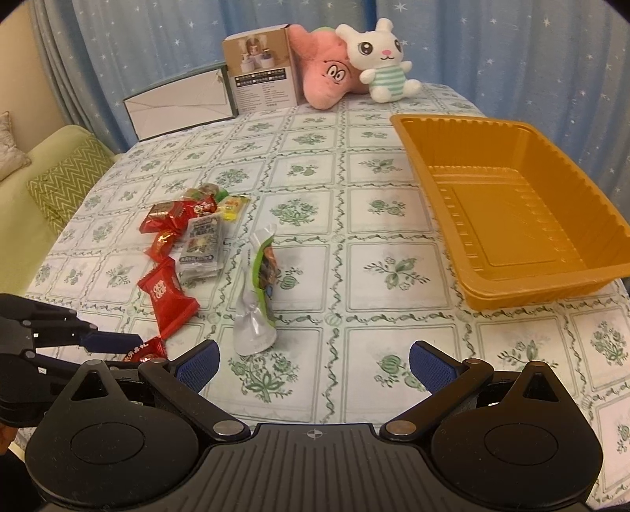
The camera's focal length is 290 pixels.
Work out whether the spot at x=462, y=186 or the spot at x=319, y=314 is the more distant one.
A: the spot at x=462, y=186
B: the spot at x=319, y=314
Answer: A
Is the spot at x=285, y=340 more remote from the camera than the spot at x=530, y=282?
A: Yes
B: No
Answer: A
What's the range from the camera to the spot at x=249, y=318?
A: 22.8 centimeters
B: 54.3 centimeters
C: 14.8 centimeters
D: 35.2 centimeters
Answer: A
I need the depth offset of the spot at x=517, y=259 relative to the spot at x=178, y=402, please.
A: 4.3 centimeters
B: 6.8 centimeters
C: 17.0 centimeters
D: 10.8 centimeters
Answer: C
Q: distance between the spot at x=285, y=340 and the spot at x=530, y=282?
A: 17.6 centimeters
B: 8.4 centimeters
Answer: A
Between the spot at x=517, y=259 and the spot at x=249, y=318, what's the distance?
A: 12.4 centimeters
B: 50.9 centimeters
C: 25.1 centimeters
D: 103.1 centimeters
Answer: C
